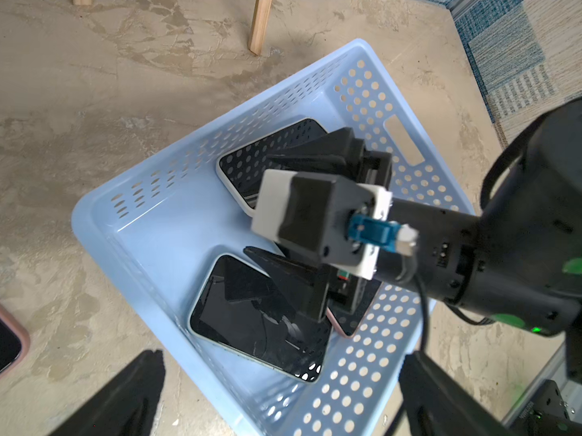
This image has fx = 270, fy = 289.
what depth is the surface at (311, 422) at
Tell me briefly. The surface at (311, 422) is at a depth of 24.2 cm.
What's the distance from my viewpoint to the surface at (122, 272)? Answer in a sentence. By my estimate, the surface at (122, 272) is 15.7 cm from the camera.
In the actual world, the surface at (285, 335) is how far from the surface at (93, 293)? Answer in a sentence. The surface at (93, 293) lies at a distance from the surface at (285, 335) of about 16.9 cm.
